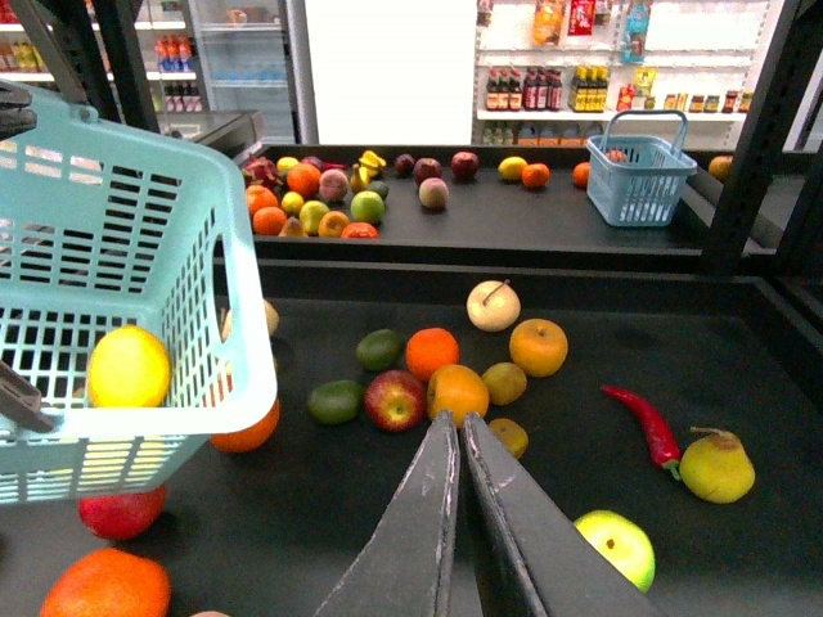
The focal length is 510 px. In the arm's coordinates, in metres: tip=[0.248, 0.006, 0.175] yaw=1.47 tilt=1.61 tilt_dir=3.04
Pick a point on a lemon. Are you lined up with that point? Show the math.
Lemon: pixel (130, 365)
Going straight down, the gripper lands: below the picture
Error right in the picture ≈ -0.256 m
Error up in the picture ≈ 0.290 m
Picture right, in the arm's axes = (cos(yaw), sin(yaw)) = (cos(1.47), sin(1.47)) = (0.101, 0.995)
Picture up, in the arm's axes = (-sin(yaw), cos(yaw)) = (-0.995, 0.101)
Move = error right × picture right + error up × picture up = -0.256 × (0.101, 0.995) + 0.290 × (-0.995, 0.101) = (-0.314, -0.225) m
New position = tip + move = (0.248, 0.006) + (-0.314, -0.225) = (-0.066, -0.219) m
Distance to move = √((-0.314)² + (-0.225)²) = 0.386 m
Lined up (within 0.02 m)? 0.386 ≥ 0.02, so no
